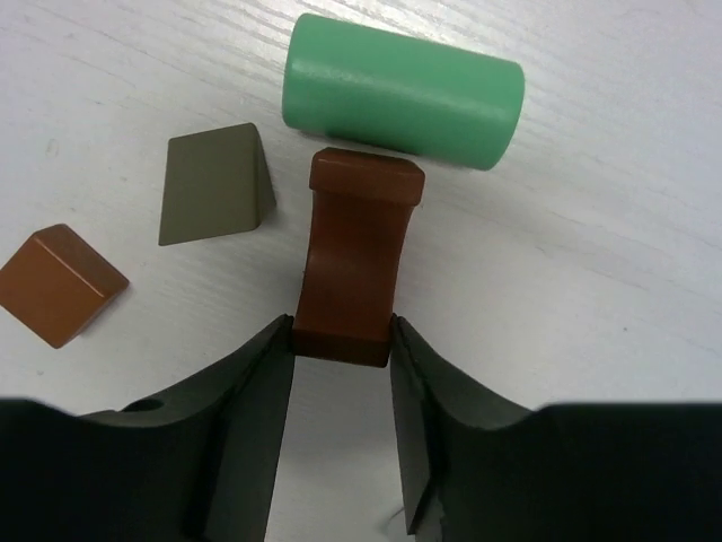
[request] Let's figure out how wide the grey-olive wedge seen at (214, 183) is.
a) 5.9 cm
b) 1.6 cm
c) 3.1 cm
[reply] c)
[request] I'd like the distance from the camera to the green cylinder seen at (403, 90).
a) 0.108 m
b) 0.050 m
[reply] a)
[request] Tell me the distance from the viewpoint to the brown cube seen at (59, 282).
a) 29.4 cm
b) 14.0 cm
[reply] b)
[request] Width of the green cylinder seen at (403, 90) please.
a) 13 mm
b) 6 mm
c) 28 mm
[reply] c)
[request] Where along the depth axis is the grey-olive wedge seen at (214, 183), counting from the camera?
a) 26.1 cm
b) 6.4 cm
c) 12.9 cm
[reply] c)
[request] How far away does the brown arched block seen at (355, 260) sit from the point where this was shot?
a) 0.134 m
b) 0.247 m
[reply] a)
